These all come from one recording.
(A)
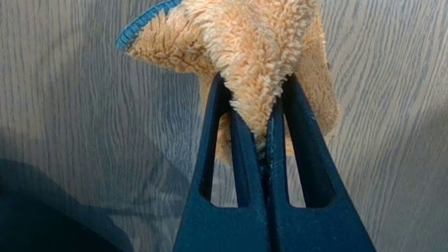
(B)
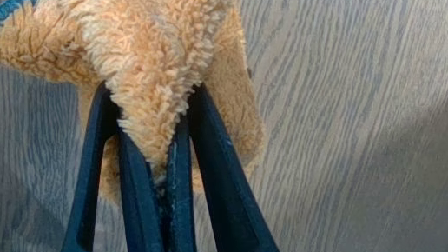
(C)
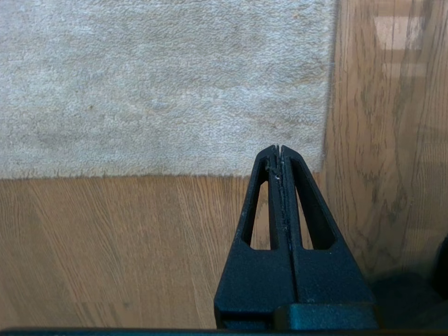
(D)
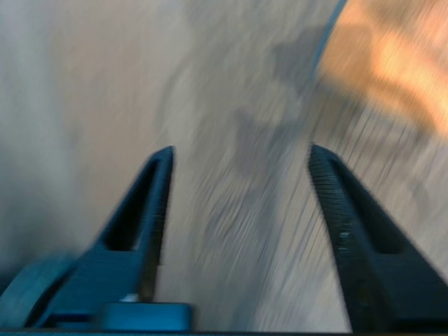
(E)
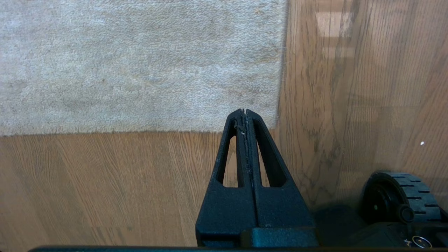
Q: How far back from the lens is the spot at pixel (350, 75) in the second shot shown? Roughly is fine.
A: Depth: 48cm.
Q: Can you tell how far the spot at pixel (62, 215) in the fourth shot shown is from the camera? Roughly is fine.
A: Estimated at 44cm.
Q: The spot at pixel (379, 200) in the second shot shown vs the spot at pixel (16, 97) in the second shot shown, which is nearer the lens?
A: The spot at pixel (16, 97) in the second shot shown is closer to the camera.
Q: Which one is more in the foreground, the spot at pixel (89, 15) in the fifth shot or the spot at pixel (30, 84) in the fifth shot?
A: The spot at pixel (89, 15) in the fifth shot, I think.
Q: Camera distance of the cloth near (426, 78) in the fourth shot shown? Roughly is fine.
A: It's 19cm away.
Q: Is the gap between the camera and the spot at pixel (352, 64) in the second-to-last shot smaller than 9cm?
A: no
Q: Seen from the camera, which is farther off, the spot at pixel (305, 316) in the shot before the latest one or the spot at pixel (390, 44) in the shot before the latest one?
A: The spot at pixel (305, 316) in the shot before the latest one is further.
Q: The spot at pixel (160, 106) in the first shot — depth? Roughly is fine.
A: 47cm.
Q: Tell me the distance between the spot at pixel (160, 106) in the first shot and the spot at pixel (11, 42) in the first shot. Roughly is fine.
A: They're about 18cm apart.
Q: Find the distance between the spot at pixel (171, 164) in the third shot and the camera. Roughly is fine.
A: It's 48cm away.
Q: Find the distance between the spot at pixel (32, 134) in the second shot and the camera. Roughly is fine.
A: That's 45cm.
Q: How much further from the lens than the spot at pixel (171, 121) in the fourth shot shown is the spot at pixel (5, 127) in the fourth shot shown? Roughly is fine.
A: 9cm behind.
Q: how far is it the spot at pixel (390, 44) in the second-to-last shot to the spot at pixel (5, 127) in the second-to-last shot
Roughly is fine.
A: Somewhere around 43cm.
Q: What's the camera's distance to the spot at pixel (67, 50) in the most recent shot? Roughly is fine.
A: About 42cm.
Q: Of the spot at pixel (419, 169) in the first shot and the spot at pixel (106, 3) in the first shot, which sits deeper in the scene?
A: The spot at pixel (419, 169) in the first shot is further away.
